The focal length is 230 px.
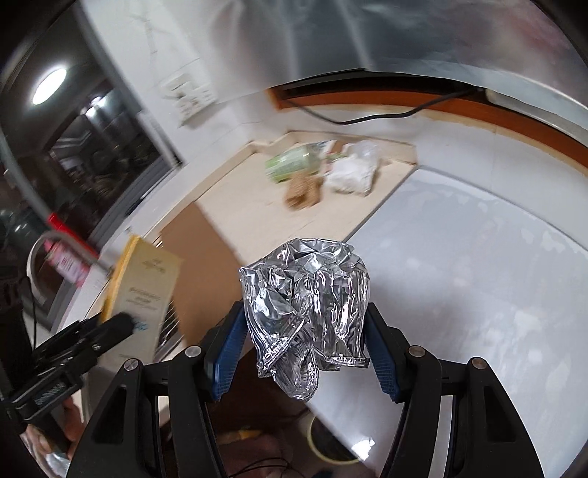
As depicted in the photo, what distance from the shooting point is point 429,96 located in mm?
245

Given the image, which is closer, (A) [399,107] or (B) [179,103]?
(A) [399,107]

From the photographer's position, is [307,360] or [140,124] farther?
[140,124]

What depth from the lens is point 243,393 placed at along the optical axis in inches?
15.10

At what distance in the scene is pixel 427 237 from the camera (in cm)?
25.7

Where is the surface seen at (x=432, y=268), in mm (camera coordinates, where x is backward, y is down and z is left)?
(-231, 19, -149)

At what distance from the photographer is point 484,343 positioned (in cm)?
15.5

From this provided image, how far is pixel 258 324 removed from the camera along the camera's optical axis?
102mm

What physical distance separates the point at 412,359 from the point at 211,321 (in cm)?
30.1

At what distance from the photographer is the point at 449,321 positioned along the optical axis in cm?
18.8

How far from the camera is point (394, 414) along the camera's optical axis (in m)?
0.157

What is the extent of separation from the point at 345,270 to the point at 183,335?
325mm

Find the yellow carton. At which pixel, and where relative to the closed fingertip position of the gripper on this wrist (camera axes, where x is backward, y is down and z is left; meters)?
(146, 279), offset (-0.005, -0.017, 0.114)

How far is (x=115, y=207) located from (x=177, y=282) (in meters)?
0.542

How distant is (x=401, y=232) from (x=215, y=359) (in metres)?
0.271

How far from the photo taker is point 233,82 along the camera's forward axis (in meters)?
0.427

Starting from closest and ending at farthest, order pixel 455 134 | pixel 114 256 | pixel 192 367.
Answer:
pixel 192 367
pixel 455 134
pixel 114 256

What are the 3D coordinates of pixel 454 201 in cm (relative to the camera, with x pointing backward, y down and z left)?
(-26.9, -7.2, -21.8)
